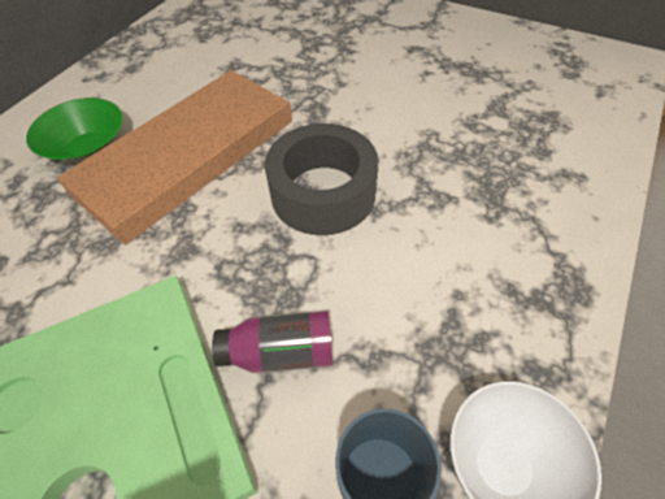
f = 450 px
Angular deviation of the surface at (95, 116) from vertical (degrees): 49°
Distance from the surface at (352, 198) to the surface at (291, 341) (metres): 0.148 m
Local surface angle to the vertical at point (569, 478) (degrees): 33°
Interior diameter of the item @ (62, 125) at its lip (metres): 0.102 m
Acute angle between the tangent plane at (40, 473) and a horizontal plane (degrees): 0°
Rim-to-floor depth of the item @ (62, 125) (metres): 0.026 m
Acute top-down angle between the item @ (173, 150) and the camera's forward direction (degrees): 42°
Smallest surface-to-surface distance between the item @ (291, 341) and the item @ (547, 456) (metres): 0.097 m
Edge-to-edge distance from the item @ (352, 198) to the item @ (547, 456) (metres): 0.196 m
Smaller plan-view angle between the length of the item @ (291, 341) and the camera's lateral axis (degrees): 5°
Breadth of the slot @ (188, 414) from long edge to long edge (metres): 0.024 m
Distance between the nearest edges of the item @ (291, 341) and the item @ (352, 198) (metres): 0.097 m
